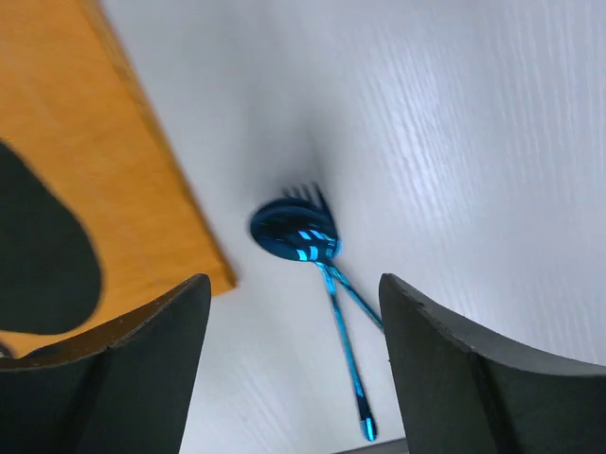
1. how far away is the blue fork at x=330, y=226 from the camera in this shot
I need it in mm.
199 mm
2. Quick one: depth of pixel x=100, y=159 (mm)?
193 mm
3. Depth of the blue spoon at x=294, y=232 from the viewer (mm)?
190 mm
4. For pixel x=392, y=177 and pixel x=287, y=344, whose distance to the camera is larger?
pixel x=287, y=344
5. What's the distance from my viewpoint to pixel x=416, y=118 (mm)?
184 mm
